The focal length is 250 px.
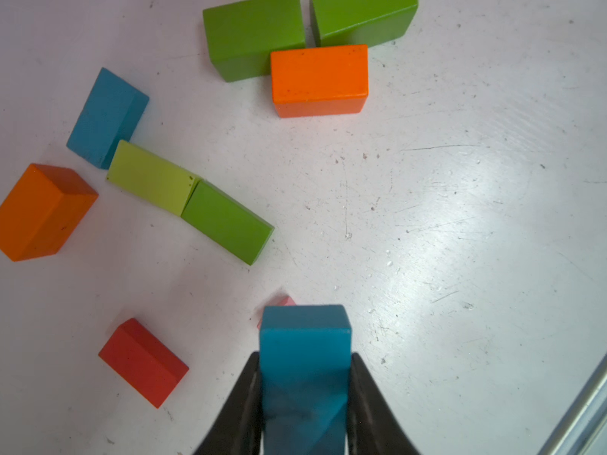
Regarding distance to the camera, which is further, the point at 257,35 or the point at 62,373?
the point at 62,373

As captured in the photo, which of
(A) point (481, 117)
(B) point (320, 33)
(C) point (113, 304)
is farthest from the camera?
(C) point (113, 304)

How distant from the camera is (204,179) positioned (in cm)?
18.5

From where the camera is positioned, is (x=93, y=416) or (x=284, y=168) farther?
(x=93, y=416)

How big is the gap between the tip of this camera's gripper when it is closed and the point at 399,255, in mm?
121

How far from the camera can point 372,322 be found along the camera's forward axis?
0.636ft

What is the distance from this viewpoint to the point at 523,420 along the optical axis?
19.4cm

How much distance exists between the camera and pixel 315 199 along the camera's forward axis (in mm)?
188

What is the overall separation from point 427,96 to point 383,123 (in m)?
0.035

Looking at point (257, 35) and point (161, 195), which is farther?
point (161, 195)

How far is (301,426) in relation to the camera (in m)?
0.089

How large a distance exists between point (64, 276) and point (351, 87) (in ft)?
0.838

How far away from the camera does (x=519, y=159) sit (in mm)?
179

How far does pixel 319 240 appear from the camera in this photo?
19.0cm

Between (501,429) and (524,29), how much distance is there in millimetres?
271

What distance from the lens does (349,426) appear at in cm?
8.7

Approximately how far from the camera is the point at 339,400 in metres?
0.088

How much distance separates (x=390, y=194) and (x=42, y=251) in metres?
0.261

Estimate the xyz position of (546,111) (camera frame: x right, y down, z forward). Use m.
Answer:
(0.168, -0.075, 0.175)

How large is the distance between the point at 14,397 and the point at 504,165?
42.6 cm

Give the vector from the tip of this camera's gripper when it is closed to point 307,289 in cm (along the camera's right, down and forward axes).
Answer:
(0.4, -0.5, 9.8)

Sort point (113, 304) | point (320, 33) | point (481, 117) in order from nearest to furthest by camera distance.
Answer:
point (320, 33)
point (481, 117)
point (113, 304)

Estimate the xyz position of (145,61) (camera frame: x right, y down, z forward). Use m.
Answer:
(-0.117, -0.115, 0.185)

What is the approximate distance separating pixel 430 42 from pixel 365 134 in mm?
73

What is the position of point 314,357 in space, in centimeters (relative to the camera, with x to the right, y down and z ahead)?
(0.4, 4.0, 8.5)

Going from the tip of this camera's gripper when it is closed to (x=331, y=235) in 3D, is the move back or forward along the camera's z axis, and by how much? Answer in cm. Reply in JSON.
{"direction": "forward", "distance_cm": 9.3}

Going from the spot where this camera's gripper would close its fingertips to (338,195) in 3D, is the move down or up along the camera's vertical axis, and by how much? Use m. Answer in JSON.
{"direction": "up", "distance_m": 0.071}
